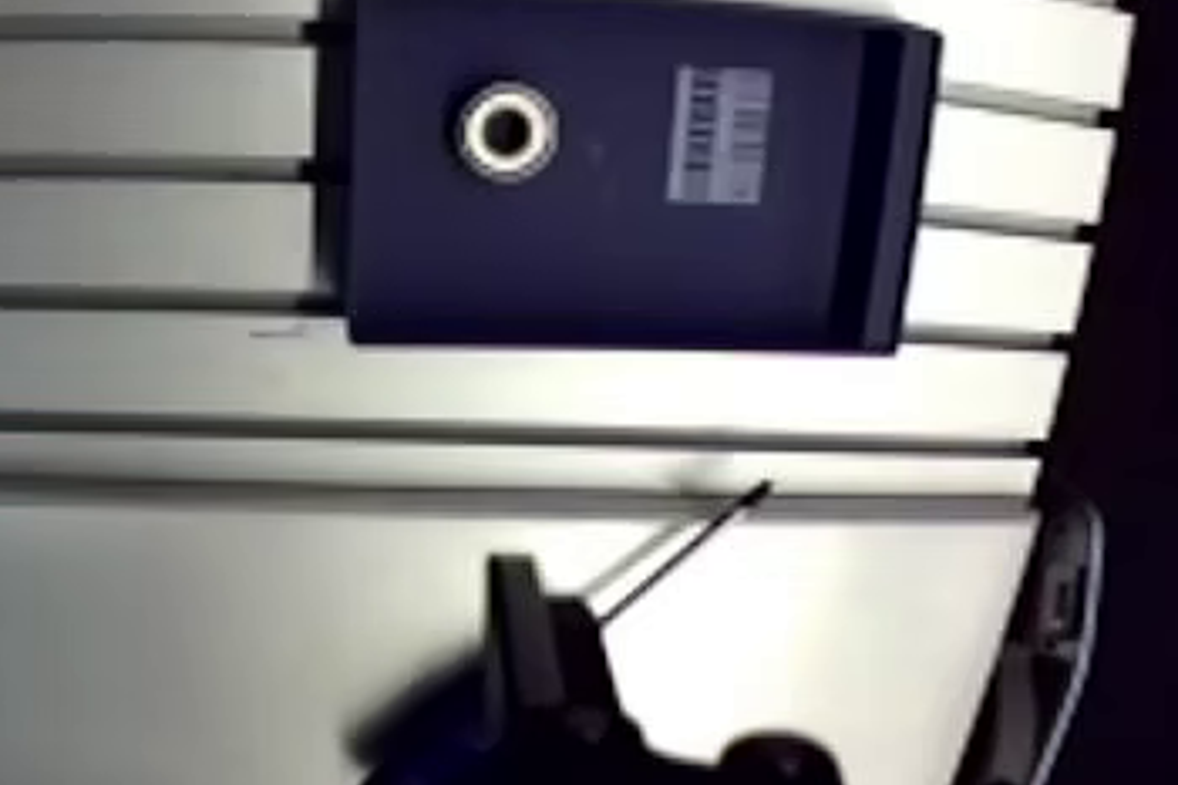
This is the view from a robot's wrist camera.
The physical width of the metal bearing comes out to 3 centimeters.
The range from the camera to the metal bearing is 44 centimeters.
